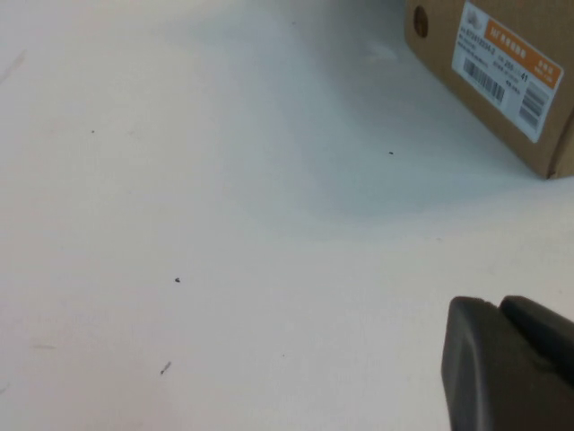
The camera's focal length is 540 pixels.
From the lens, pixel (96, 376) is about 23.4 centimeters away.
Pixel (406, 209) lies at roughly 31.7 centimeters from the camera.
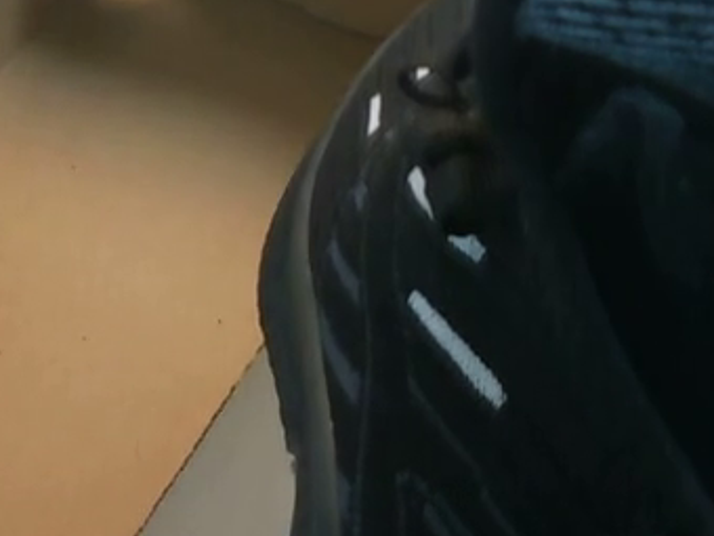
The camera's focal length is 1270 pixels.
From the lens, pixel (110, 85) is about 51.8 centimeters away.
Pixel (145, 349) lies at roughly 44.4 centimeters from the camera.
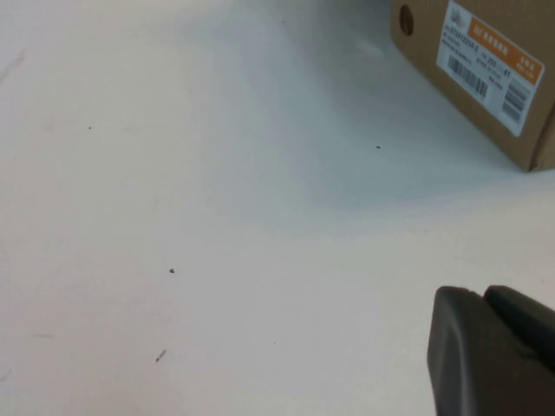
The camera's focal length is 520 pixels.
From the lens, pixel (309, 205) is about 31.3 centimeters away.
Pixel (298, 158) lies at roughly 34.8 centimeters from the camera.
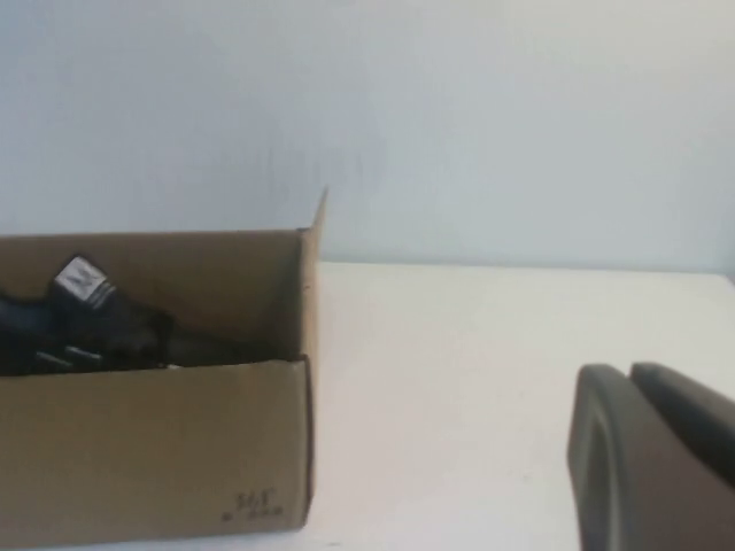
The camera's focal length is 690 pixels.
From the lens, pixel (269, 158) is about 76.8 centimeters away.
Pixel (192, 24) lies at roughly 70.8 centimeters from the camera.
